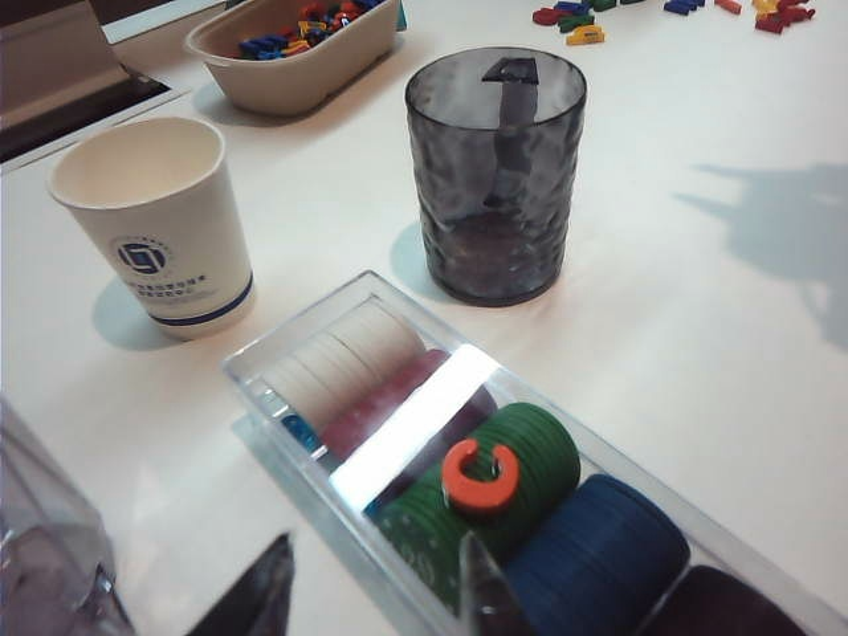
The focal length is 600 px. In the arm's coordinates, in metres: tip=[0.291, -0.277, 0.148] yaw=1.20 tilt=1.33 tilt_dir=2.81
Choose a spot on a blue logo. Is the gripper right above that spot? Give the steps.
Blue logo: at (142, 257)
Going straight down, the gripper lands: below the picture
Offset right in the picture ≈ -0.123 m
Offset up in the picture ≈ 0.156 m
Picture right, in the arm's axes = (cos(yaw), sin(yaw)) = (cos(1.20), sin(1.20)) = (0.362, 0.932)
Picture up, in the arm's axes = (-sin(yaw), cos(yaw)) = (-0.932, 0.362)
Move = offset right × picture right + offset up × picture up = -0.123 × (0.362, 0.932) + 0.156 × (-0.932, 0.362) = (-0.190, -0.058) m
Goal = tip + move = (0.291, -0.277) + (-0.190, -0.058) = (0.101, -0.335) m
Distance to move = √((-0.190)² + (-0.058)²) = 0.199 m
Lined up (within 0.02 m)? 0.199 ≥ 0.02, so no
